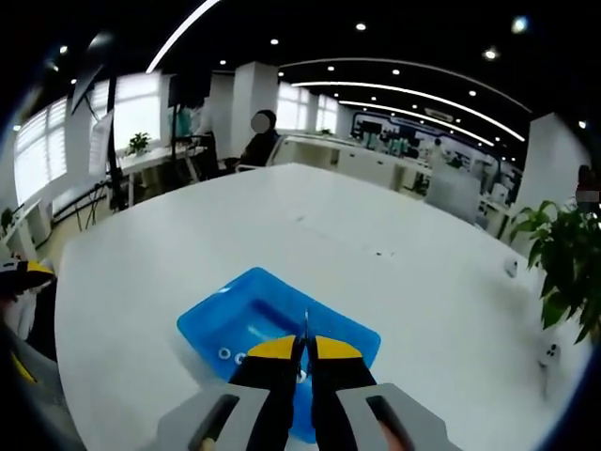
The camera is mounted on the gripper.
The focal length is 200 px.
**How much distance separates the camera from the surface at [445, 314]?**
about 250 millimetres

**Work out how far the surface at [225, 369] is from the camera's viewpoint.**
about 164 millimetres

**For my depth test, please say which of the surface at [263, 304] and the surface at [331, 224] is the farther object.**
the surface at [331, 224]

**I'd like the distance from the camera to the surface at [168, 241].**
about 347 millimetres

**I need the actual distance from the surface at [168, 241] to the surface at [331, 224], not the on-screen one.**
about 372 millimetres

